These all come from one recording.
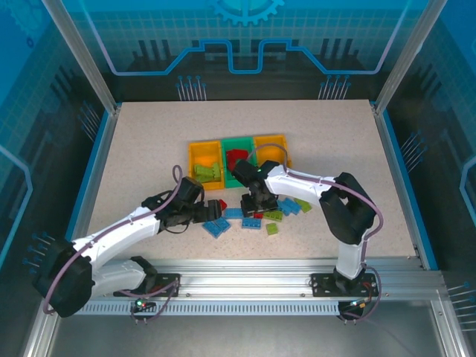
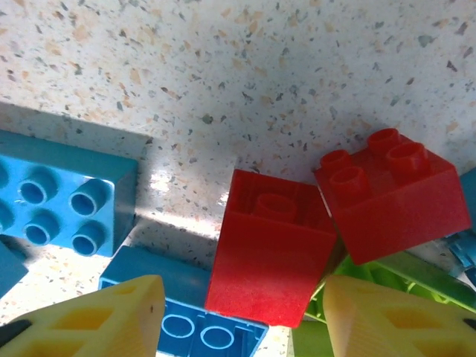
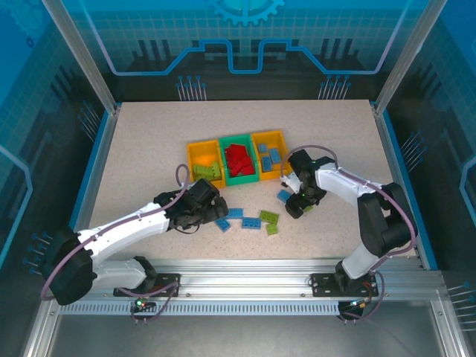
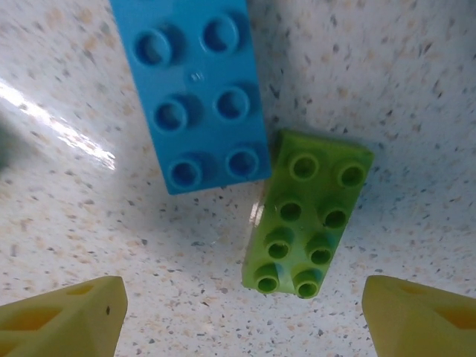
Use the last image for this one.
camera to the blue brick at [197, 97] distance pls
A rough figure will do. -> Around 0.08 metres
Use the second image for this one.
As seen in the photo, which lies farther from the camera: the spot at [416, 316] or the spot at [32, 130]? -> The spot at [32, 130]
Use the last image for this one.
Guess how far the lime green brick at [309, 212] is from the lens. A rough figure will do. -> Around 0.10 metres
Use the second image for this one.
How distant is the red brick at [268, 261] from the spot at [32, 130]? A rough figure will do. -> Around 0.10 metres
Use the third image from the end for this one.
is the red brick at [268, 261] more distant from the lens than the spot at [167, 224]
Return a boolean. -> False
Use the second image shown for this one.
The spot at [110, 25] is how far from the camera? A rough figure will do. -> Around 0.09 metres
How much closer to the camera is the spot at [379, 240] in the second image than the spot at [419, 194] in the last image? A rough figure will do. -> 0.03 metres
